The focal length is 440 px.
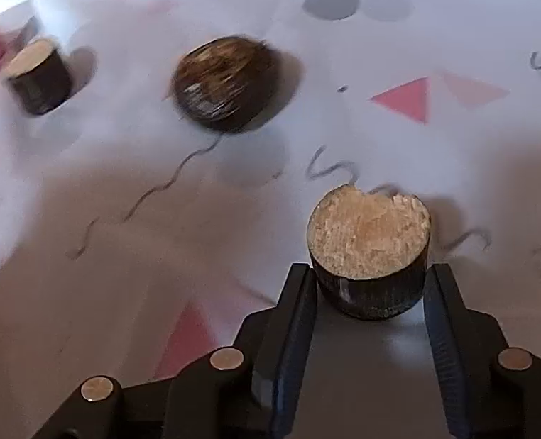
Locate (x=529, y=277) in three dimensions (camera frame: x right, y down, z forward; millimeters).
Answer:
(78, 20, 116)

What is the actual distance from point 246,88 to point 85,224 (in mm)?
81

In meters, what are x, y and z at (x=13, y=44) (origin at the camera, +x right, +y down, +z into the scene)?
(-0.193, -0.113, 0.257)

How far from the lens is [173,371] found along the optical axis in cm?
12.5

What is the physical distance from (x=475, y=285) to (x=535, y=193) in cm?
4.3

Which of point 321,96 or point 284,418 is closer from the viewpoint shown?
point 284,418

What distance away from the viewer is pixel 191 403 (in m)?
0.07

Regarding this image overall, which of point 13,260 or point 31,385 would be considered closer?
point 31,385

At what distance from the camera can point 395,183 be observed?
146 millimetres

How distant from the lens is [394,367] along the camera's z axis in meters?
0.11

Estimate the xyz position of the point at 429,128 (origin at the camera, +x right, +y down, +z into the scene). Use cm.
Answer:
(6.0, -3.4, 15.6)

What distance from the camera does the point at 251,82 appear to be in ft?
0.53

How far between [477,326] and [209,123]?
12.2 centimetres

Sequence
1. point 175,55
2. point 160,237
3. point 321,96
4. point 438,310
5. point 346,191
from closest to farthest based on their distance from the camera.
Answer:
point 438,310 → point 346,191 → point 160,237 → point 321,96 → point 175,55

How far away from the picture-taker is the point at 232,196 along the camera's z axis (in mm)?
157

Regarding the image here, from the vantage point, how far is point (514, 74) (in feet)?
0.54

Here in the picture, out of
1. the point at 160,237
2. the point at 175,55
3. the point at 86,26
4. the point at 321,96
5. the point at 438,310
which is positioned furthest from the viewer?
the point at 86,26

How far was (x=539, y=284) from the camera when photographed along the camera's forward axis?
11.4cm

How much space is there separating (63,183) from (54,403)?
0.297ft

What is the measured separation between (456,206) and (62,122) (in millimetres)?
183

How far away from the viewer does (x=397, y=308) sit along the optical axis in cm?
11.6

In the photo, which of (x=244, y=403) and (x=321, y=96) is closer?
(x=244, y=403)

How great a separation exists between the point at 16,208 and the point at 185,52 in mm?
113
